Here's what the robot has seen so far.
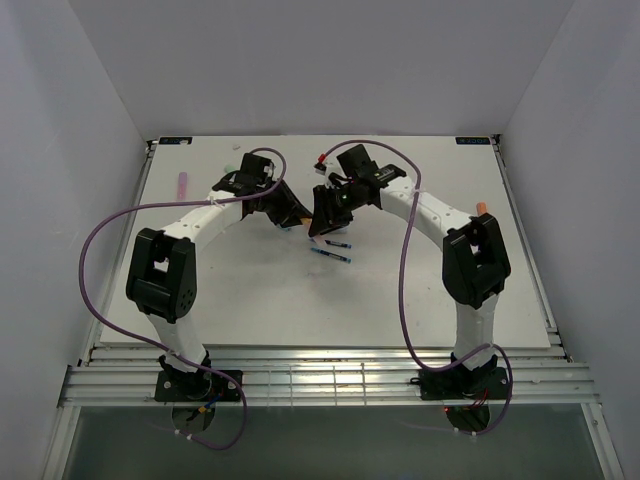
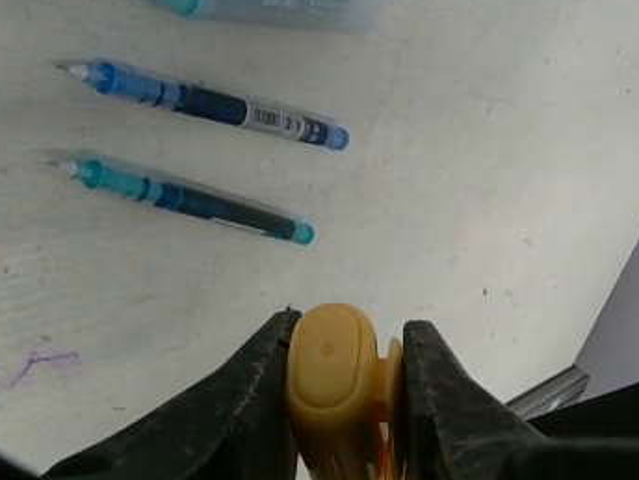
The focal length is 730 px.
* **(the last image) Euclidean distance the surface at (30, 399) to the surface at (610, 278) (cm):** 56.5
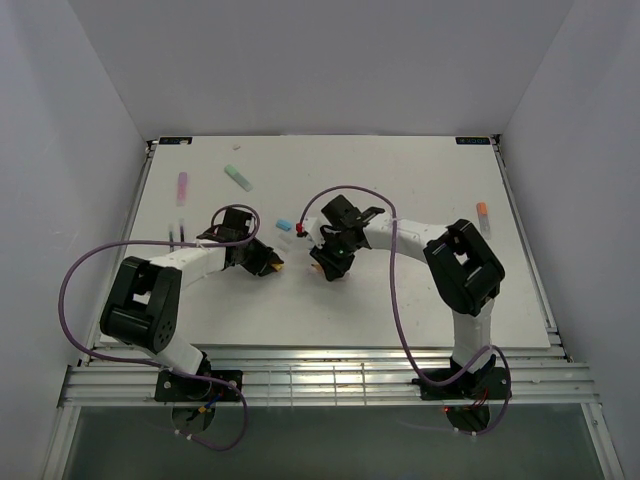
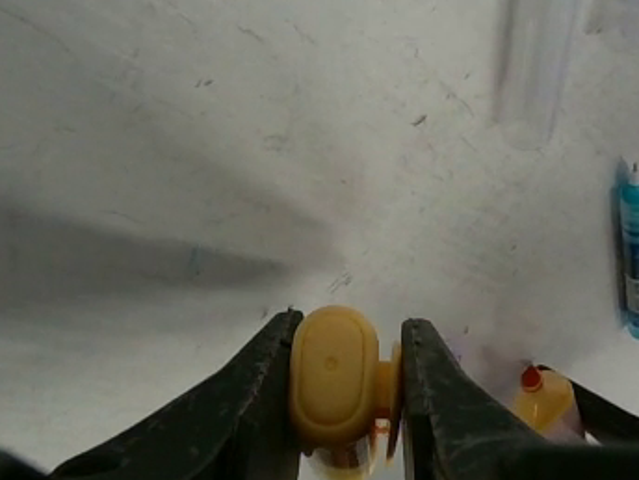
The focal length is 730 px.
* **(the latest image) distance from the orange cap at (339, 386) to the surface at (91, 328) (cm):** 5.2
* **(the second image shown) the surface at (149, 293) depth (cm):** 27.6
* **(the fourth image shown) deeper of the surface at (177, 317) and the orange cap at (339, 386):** surface at (177, 317)
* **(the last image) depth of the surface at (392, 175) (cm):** 15.4
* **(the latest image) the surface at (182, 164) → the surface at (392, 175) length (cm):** 4.8
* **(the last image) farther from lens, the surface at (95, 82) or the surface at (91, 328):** surface at (91, 328)
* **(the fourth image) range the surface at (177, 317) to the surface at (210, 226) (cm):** 2.5
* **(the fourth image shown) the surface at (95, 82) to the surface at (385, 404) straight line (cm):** 6.9
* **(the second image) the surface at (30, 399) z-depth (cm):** 26.2
